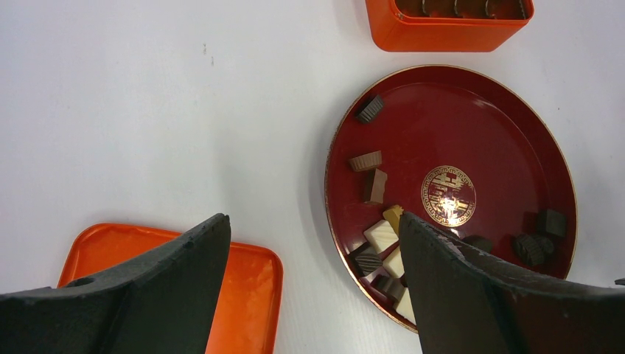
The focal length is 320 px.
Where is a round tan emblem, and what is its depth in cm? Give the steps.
Position in the image: (448, 189)
Edge pixels: (448, 166), (448, 226)
Size in pixels = 226 - 166 = 60 px
Real size ~ 6.9 cm
Distance from the camera = focal length * real size / size in pixels = 320 * 6.9 / 60 = 36.8 cm
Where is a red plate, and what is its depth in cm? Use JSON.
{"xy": [456, 129], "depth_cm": 38.3}
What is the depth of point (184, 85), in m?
0.329
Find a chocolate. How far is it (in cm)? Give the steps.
Position in the image: (376, 177)
Edge pixels: (372, 203), (378, 169)
Size in pixels = sqrt((378 - 372)**2 + (203 - 169)**2) = 35 px
Real size ~ 3.6 cm
Distance from the camera = focal length * real size / size in pixels = 320 * 3.6 / 35 = 32.9 cm
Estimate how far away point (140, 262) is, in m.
0.088
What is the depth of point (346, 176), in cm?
33.8
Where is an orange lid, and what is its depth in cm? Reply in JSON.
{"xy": [109, 243], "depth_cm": 28.4}
